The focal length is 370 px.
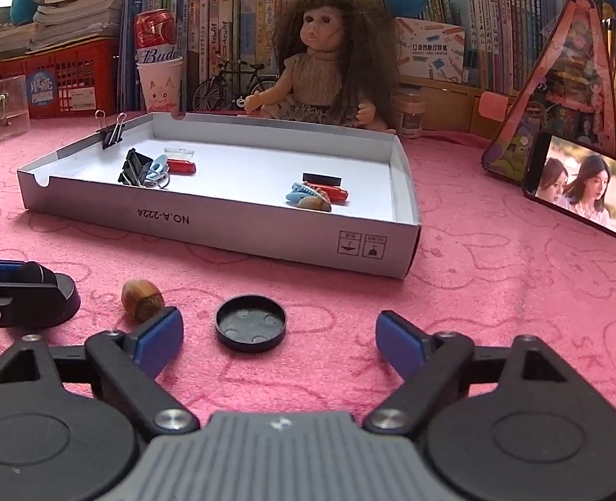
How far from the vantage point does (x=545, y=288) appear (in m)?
0.212

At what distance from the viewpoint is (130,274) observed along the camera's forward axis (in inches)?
7.60

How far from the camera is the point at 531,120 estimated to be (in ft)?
1.168

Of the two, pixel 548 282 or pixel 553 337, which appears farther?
pixel 548 282

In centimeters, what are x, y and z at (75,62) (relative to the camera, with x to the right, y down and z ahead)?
(-43.3, -34.7, 52.5)

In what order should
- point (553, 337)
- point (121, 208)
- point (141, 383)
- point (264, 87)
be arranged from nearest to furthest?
point (141, 383) → point (553, 337) → point (121, 208) → point (264, 87)

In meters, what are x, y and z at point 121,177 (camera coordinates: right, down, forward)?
(-0.154, -0.059, 0.274)

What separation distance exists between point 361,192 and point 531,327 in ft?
0.609

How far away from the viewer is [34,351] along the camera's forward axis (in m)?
0.067

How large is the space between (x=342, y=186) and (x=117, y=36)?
0.538m

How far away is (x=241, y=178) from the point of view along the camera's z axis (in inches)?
12.72

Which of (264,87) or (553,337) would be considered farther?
(264,87)

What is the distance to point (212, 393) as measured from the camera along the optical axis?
137 mm

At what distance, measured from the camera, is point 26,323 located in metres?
0.128

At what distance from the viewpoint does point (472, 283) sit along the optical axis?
0.704 feet

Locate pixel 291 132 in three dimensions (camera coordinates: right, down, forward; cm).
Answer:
(-1.8, -13.2, 40.0)

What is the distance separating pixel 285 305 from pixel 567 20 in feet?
1.353

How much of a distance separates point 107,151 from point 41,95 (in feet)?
1.476

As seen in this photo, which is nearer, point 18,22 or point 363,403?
point 363,403

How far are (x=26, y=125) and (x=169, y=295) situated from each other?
0.549 m

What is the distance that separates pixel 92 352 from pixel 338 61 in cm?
48.5

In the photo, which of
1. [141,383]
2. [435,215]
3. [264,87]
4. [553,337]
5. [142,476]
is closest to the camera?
[142,476]

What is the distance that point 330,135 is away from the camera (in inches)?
15.56
